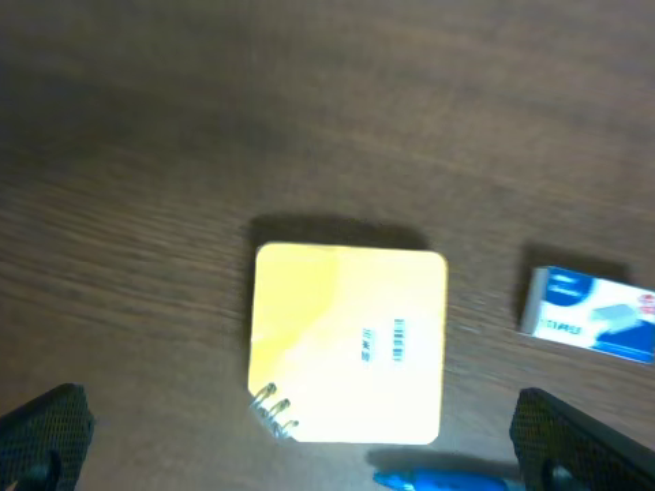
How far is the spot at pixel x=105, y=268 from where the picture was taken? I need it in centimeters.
19.1 cm.
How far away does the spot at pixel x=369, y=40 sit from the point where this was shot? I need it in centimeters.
20.9 cm.
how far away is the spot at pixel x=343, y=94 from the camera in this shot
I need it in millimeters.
206 mm.
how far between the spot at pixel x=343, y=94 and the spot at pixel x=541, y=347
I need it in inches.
5.8 in.
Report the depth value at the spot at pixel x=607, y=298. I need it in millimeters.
195 mm.
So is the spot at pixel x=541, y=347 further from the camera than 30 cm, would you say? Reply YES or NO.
NO.
